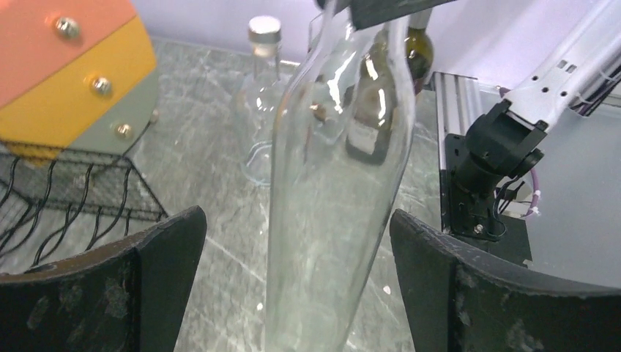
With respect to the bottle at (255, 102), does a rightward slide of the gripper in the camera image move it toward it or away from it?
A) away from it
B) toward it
A
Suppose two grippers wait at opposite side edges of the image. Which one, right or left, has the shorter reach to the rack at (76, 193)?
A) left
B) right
A
